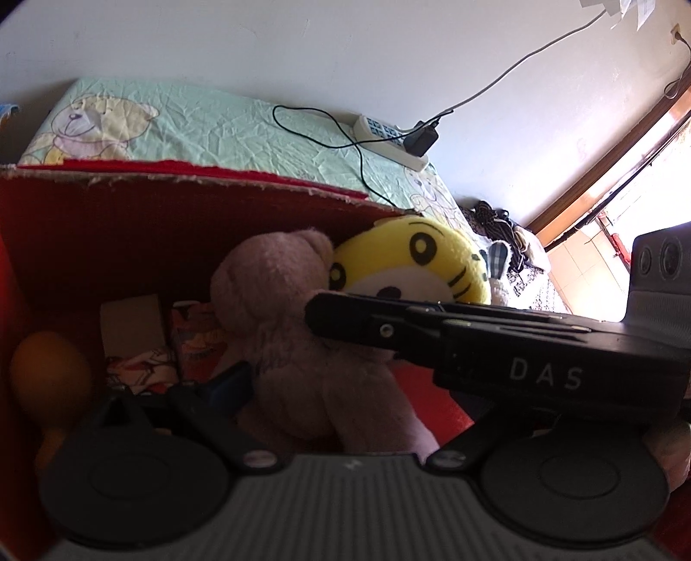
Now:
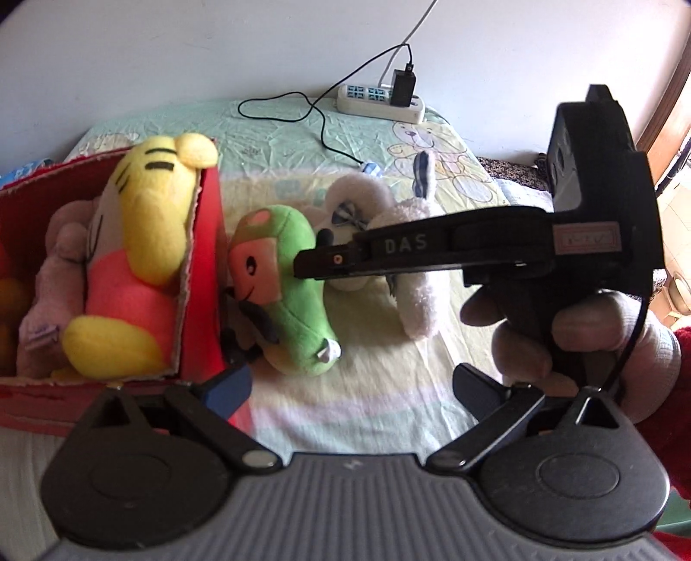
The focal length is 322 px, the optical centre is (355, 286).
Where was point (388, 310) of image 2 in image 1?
hidden
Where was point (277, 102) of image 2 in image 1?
[301, 115]
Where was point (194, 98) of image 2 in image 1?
[215, 82]
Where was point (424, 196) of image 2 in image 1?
[499, 277]
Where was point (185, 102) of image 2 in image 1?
[203, 83]
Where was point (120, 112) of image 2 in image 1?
[122, 71]
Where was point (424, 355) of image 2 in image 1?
hidden
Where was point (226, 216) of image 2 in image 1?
hidden
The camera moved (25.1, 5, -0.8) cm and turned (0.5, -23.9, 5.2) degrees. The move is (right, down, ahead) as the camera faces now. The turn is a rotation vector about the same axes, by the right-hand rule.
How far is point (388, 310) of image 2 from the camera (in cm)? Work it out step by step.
Match in image 1: hidden, so can't triangulate
Estimated depth ≈ 30.0 cm
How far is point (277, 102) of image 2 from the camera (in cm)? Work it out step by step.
Match in image 1: (301, 115)
Lens distortion: too large to triangulate
Estimated depth ≈ 53.9 cm
